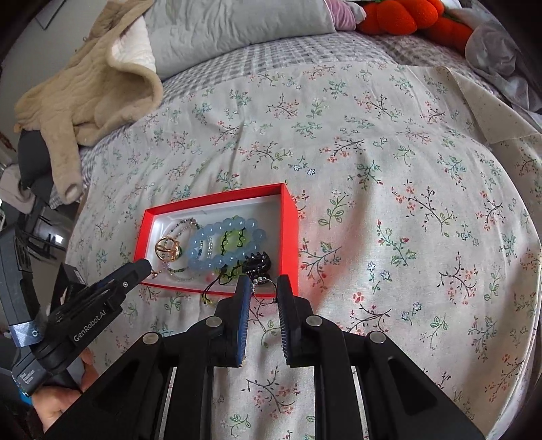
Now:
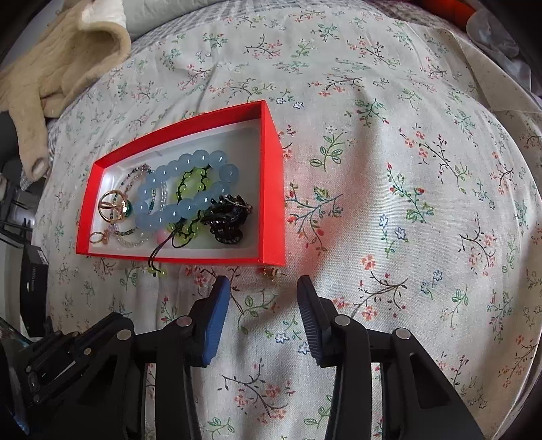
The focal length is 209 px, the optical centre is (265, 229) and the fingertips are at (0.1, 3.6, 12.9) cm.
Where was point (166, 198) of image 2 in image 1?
[212, 248]
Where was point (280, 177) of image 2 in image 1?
[296, 235]
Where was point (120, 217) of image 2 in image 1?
[172, 258]
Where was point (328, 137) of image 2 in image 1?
[333, 200]
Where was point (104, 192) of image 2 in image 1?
[156, 235]
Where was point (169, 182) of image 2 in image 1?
[214, 237]
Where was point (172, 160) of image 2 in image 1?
[217, 221]
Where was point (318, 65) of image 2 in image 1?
[330, 125]
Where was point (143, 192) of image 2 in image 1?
[194, 242]
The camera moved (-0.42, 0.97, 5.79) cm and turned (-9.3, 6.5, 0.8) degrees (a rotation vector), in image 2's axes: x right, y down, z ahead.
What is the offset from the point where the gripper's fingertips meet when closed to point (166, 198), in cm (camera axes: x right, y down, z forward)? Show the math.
In image 1: (212, 248)
Lens distortion: too large to triangulate
Estimated depth ≈ 13.6 cm
Right of the camera ≈ -7.1 cm
Down from the camera ≈ -2.2 cm
Offset = (right, down, depth) - fingertips = (-7.1, -2.2, 13.6) - (0.1, 3.6, 12.9) = (-7.2, -5.8, 0.7) cm
Is that point where the fingertips would close? no
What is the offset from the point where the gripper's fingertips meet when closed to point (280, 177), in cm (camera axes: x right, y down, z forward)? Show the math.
In image 1: (296, 235)
Lens distortion: too large to triangulate
Estimated depth ≈ 14.0 cm
Right of the camera ≈ 1.1 cm
Down from the camera ≈ -3.6 cm
Offset = (right, down, depth) - fingertips = (1.1, -3.6, 14.0) - (0.1, 3.6, 12.9) = (1.0, -7.2, 1.1) cm
Is that point where the fingertips would close? no
